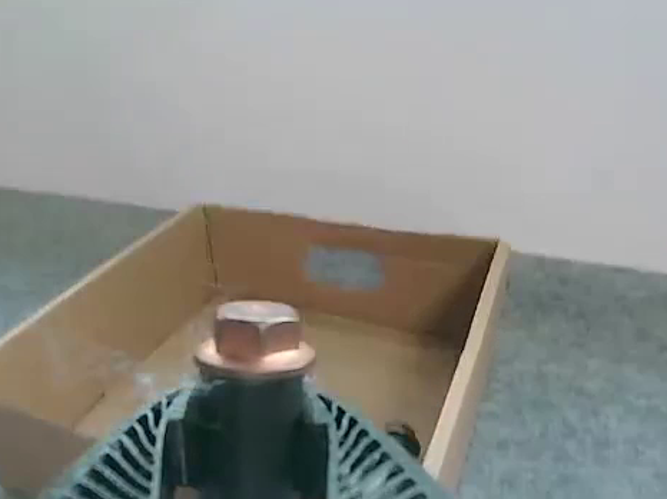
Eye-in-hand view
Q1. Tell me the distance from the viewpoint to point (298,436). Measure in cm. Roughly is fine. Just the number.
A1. 11

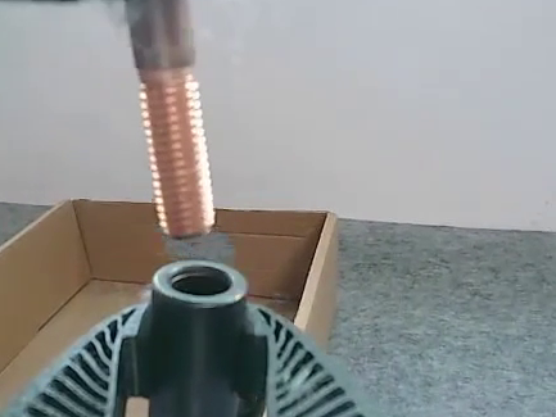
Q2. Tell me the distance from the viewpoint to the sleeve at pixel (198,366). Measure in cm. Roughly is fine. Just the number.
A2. 11

